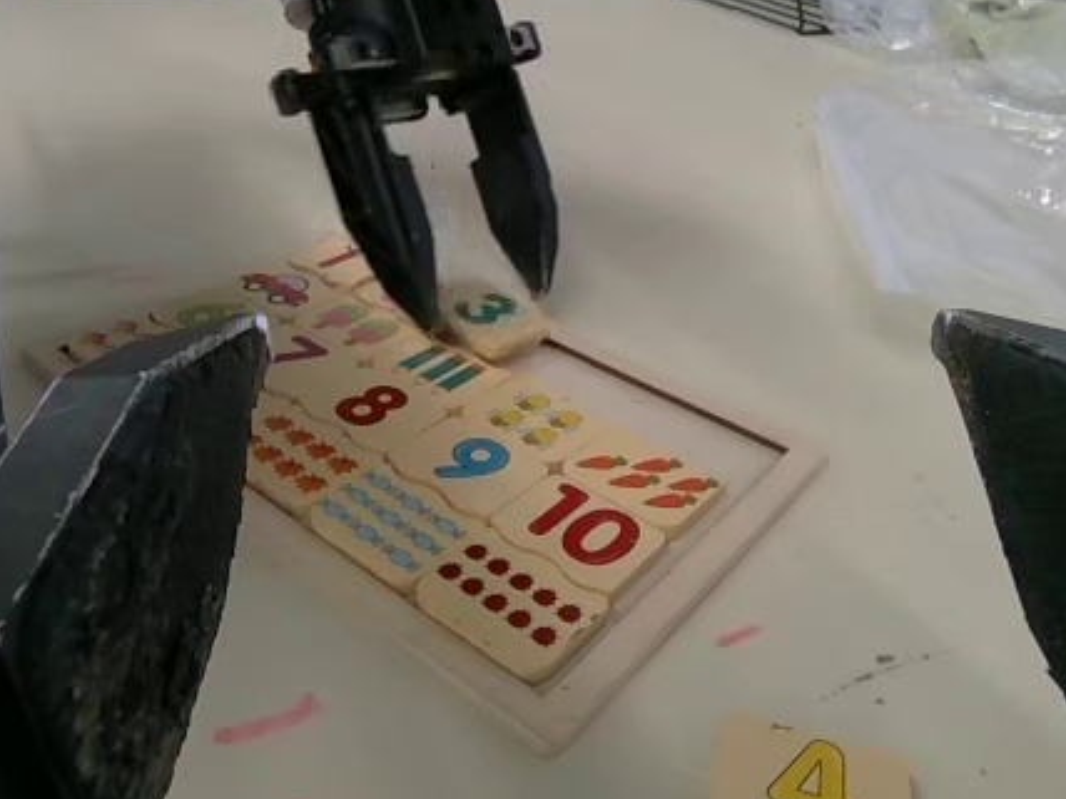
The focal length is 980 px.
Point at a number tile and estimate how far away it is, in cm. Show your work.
Location: (601, 548)
Edges: (520, 496), (641, 571)
Span in pixels = √((641 - 520)² + (571 - 496)²) = 142 px
Real span ≈ 3.6 cm
Depth = focal length × real span / span in pixels = 980 × 3.6 / 142 = 24.8 cm
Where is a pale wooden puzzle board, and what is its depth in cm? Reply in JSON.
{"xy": [768, 464], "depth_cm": 27.1}
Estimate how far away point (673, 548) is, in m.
0.24
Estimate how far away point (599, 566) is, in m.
0.23
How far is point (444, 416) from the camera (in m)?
0.27
